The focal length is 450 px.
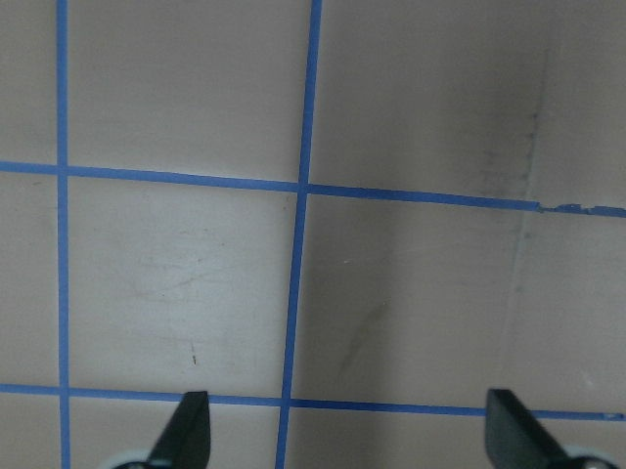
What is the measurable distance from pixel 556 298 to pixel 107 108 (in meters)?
0.51

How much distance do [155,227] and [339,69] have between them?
0.24 metres

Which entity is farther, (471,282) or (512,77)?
(471,282)

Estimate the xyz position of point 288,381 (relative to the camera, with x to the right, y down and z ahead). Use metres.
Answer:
(-0.032, 0.164, 0.502)

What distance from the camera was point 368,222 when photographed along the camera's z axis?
47.4 cm

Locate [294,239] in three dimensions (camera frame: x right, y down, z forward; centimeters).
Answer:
(-2.3, 0.6, 47.4)

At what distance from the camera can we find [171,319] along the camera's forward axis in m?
0.48

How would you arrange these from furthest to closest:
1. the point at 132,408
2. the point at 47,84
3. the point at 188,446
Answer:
1. the point at 132,408
2. the point at 47,84
3. the point at 188,446

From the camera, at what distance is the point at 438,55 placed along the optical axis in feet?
1.47

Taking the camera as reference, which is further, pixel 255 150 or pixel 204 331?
pixel 204 331

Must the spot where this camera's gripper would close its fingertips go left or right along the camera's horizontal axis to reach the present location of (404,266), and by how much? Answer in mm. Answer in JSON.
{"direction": "right", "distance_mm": 82}

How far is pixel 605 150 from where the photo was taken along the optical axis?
473mm

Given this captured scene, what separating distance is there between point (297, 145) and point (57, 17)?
256mm

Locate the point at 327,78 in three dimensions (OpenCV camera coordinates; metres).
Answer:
(0.010, -0.154, 0.447)

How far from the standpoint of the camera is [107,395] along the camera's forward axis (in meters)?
0.49

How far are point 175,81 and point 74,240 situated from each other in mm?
193

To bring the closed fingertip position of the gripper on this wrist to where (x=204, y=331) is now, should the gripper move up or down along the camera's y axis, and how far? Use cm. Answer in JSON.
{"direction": "down", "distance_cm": 4.7}

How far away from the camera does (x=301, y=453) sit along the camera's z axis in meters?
0.52

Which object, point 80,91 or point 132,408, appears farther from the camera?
point 132,408

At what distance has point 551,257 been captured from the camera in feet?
1.61

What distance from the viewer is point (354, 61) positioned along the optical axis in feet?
1.46

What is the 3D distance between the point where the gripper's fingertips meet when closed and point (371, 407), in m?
0.38

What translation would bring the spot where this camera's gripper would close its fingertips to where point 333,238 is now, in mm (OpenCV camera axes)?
(5, -53, 316)

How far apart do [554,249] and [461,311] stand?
120mm

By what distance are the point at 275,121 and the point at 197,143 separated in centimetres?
8.1

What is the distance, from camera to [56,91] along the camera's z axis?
437 millimetres

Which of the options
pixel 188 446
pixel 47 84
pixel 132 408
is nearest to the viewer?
pixel 188 446
